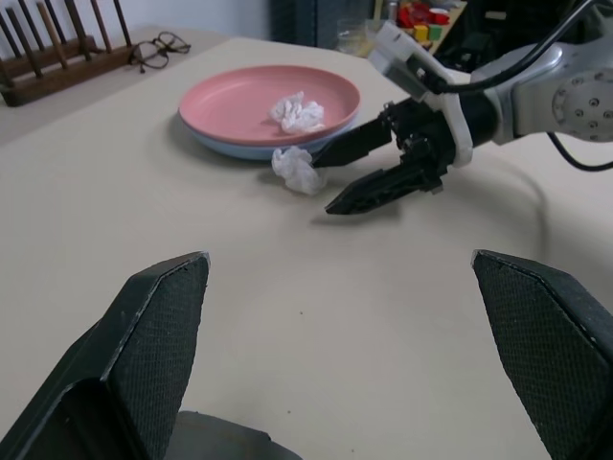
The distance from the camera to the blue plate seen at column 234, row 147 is 345 mm.
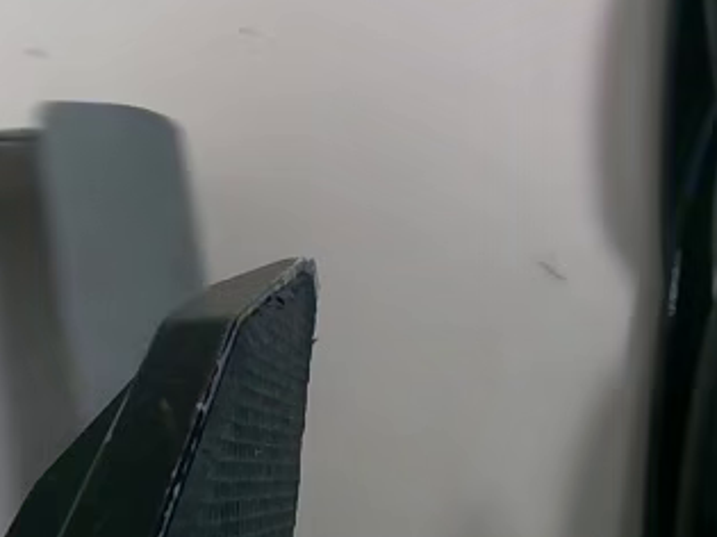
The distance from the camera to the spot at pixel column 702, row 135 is 142 mm.
